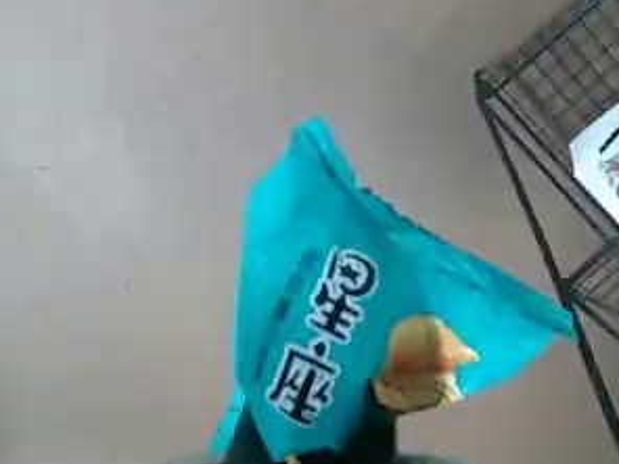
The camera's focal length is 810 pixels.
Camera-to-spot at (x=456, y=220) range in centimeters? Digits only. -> 54.9
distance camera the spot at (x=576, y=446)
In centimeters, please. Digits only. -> 60.4
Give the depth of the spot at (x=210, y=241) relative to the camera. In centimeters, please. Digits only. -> 59.6
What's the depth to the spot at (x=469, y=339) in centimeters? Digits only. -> 13.0
